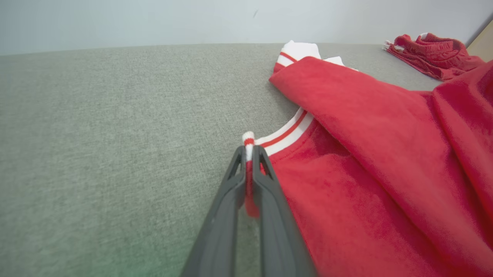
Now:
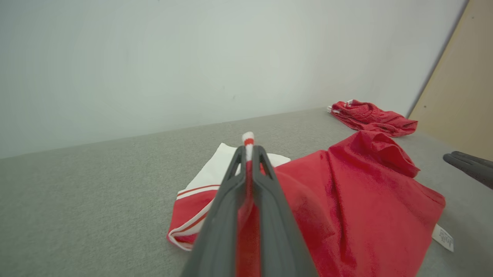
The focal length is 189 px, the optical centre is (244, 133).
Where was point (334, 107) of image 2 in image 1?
[398, 41]
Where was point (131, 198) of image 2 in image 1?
[91, 143]
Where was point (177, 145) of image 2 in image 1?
[180, 61]
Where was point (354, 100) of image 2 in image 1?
[429, 35]
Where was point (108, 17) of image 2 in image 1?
out of view
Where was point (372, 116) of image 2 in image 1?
[456, 59]
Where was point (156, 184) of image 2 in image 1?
[142, 120]
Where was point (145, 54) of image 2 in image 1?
out of view
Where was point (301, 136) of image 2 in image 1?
[365, 72]
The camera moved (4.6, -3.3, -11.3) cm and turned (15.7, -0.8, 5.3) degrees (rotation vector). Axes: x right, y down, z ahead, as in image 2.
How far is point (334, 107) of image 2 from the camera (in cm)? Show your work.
Same point in image 1: (398, 41)
Lens distortion: too large to triangulate
Depth ≈ 48.0 cm
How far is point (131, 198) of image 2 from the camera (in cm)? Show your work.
Same point in image 1: (91, 143)
Lens distortion: small
Corrected for the turn = (91, 143) rotated by (-15.7, 0.8, -5.3) degrees = (90, 212)
Disparity in x = 90 - 131 = -41 px
Pixels from centre = 90 - 244 = -154 px
Depth = (focal length · move right - pixels from centre · move ahead) / disparity = (189 · 4.6 - (-154) · (-11.3)) / (-41) = (869.4 - 1740.2) / (-41) = -870.8 / (-41) = 21.2 cm
